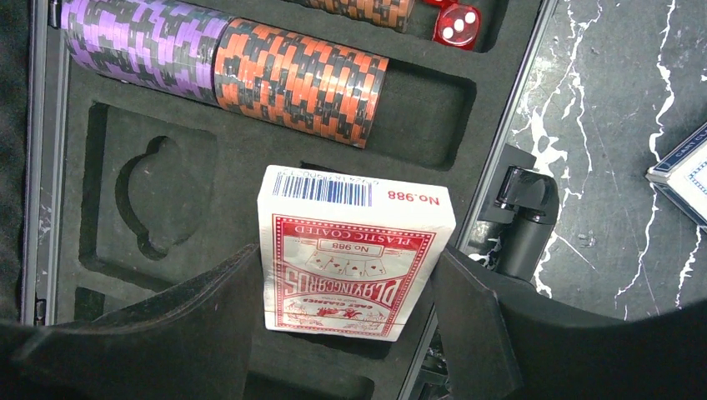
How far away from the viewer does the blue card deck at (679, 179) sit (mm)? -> 185 mm
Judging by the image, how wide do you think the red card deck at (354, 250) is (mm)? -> 64 mm
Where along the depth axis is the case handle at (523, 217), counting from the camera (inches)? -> 7.6 in
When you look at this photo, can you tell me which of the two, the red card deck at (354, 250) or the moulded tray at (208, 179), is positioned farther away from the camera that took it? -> The moulded tray
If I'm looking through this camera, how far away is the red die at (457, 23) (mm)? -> 152 mm
